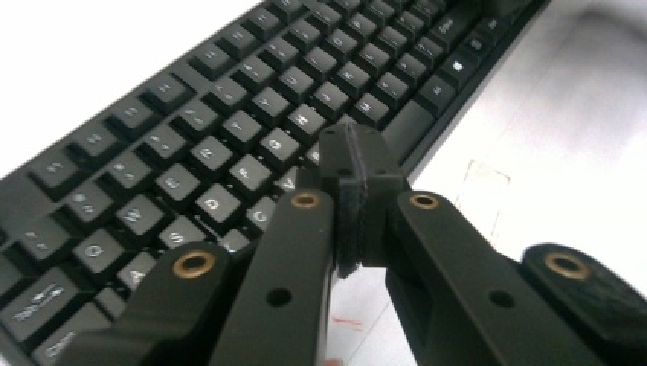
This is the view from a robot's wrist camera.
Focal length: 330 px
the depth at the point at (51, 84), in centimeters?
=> Its depth is about 17.3 cm.
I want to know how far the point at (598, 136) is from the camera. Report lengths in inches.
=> Estimated at 7.9 in.
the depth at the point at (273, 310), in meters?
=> Depth: 0.051 m.
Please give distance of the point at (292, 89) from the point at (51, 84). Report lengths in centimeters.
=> Roughly 12.9 cm.
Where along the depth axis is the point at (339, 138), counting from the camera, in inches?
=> About 4.1 in.
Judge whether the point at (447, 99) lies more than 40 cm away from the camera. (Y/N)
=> N.
